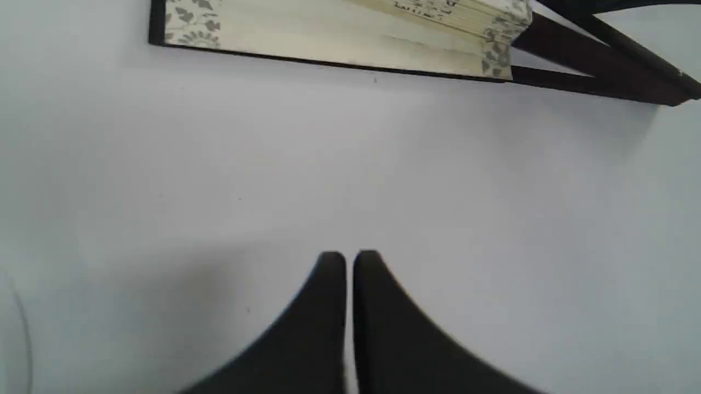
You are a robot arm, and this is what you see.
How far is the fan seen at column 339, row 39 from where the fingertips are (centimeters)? 16.2
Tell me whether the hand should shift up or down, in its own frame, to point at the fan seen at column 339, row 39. up
